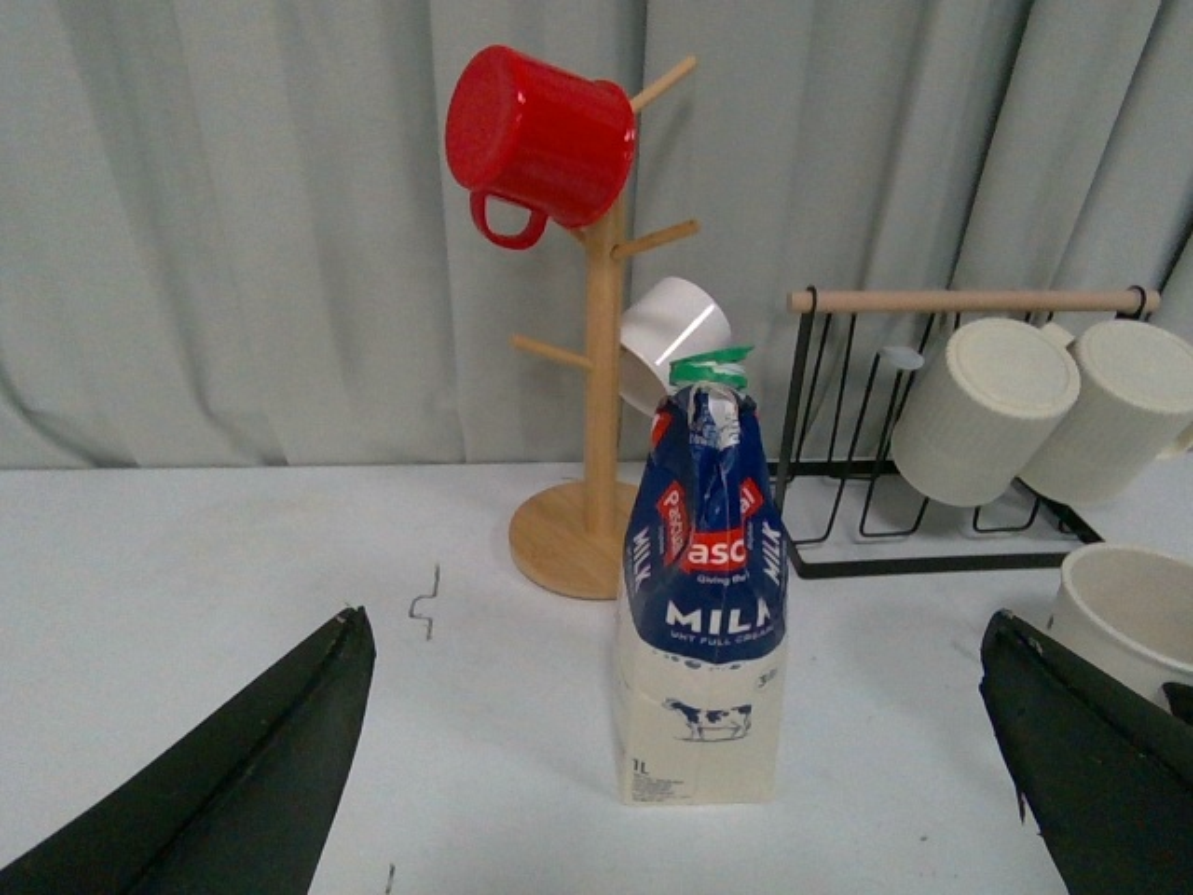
(1) If I nudge the wooden mug tree closer to the cup, which way does it travel in the photo, right or left?
A) right B) left
Solution: A
(2) If columns are counted from the image's right edge, is the cup's column number minus the wooden mug tree's positive or negative?
A) positive B) negative
Solution: B
